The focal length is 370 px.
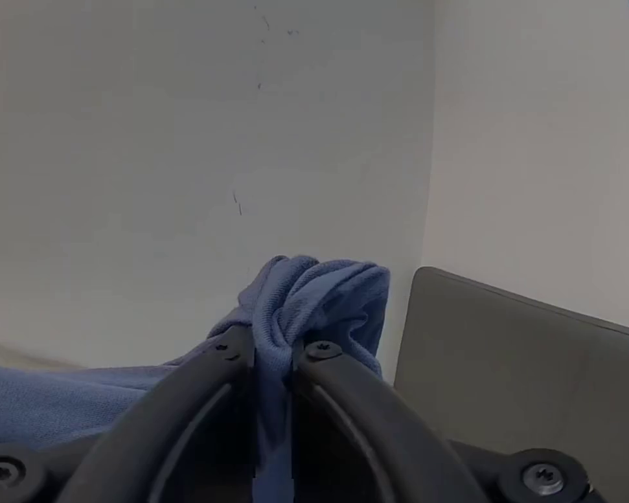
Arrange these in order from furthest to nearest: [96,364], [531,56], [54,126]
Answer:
[96,364]
[54,126]
[531,56]

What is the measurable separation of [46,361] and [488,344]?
4.463 ft

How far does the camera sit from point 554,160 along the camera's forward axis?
77.7cm

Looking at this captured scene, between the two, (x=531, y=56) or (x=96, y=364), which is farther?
(x=96, y=364)

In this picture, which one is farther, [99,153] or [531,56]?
[99,153]

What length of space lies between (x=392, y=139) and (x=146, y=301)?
3.281 ft

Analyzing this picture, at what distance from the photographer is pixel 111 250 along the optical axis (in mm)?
1042

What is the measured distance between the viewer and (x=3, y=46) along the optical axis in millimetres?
800

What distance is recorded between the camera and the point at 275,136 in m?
1.131

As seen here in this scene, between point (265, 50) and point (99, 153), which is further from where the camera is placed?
point (265, 50)

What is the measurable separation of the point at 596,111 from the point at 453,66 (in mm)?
648

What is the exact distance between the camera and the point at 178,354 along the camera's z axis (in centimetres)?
115.5

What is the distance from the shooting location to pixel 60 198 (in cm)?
96.7

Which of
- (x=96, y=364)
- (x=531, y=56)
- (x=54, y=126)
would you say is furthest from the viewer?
(x=96, y=364)

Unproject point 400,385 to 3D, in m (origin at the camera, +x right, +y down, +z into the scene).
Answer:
(0.315, 0.499, 1.299)

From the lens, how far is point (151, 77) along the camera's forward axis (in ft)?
3.233

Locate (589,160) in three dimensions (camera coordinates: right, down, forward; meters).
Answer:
(0.631, -0.168, 0.676)

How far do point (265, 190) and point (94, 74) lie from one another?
0.682m

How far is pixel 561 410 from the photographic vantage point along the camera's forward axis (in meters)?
0.649

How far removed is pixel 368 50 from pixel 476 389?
1.152 metres

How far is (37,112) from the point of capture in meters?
0.892

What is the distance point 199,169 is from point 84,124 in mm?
409

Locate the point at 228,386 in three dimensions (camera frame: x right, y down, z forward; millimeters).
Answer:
(-20, 33, 84)
